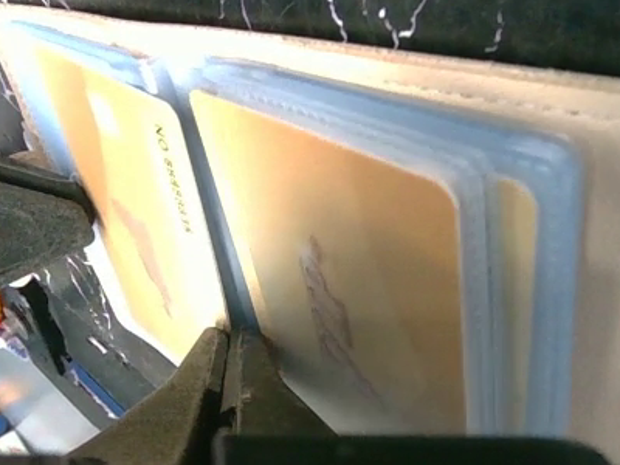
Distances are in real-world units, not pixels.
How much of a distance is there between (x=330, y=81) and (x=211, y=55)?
24mm

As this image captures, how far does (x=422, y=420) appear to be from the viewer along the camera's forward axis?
4.39 inches

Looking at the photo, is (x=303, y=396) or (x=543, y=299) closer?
(x=543, y=299)

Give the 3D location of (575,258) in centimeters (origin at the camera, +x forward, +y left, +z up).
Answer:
(8.1, -3.1, -0.3)

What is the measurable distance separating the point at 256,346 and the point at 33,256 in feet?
0.219

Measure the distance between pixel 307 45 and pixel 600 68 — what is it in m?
0.038

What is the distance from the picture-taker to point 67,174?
0.165m

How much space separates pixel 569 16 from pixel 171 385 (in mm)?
74

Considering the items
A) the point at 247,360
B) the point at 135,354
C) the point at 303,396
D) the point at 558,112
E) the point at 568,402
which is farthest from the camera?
the point at 135,354

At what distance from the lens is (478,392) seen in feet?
0.328

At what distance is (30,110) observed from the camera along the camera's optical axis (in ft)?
0.531

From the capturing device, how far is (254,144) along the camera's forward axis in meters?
0.107

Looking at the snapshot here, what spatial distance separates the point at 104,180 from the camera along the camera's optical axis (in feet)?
0.494

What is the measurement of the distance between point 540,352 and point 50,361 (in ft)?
1.011

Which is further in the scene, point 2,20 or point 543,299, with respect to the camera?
point 2,20

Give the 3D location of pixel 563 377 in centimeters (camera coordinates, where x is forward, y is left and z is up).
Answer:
(9.2, -3.4, -2.0)

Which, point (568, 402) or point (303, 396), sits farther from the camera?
point (303, 396)

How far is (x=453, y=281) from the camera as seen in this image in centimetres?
9.2

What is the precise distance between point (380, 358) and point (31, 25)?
10.3cm

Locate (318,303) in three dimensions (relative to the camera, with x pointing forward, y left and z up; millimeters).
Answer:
(117, -1, -12)

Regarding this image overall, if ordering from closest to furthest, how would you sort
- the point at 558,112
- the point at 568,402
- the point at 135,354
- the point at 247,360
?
the point at 558,112
the point at 568,402
the point at 247,360
the point at 135,354

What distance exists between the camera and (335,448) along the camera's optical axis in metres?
0.033

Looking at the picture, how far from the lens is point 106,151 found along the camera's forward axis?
142mm
